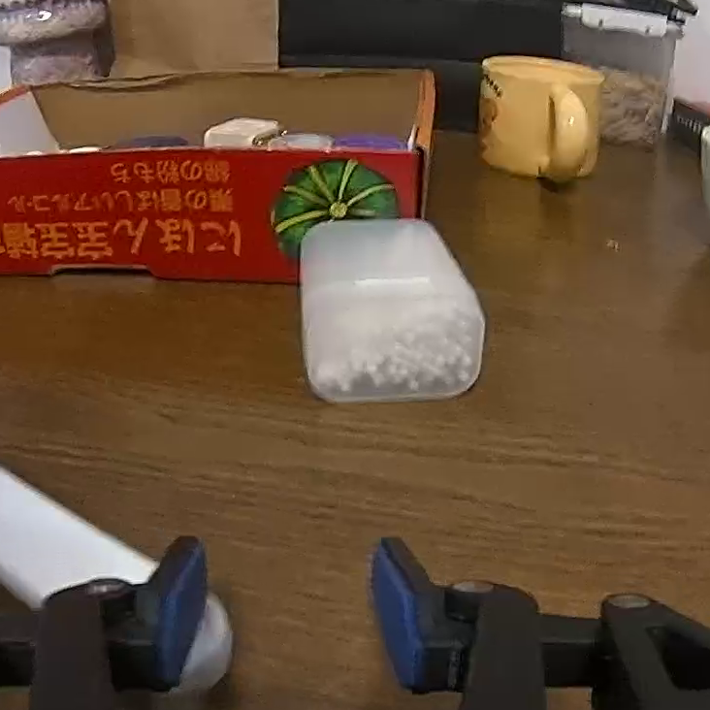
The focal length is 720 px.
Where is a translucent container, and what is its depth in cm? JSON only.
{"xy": [393, 316], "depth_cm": 25.0}
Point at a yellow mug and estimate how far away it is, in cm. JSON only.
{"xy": [538, 119], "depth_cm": 46.6}
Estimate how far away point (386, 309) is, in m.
0.250
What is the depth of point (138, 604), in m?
0.099
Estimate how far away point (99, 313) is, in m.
0.337
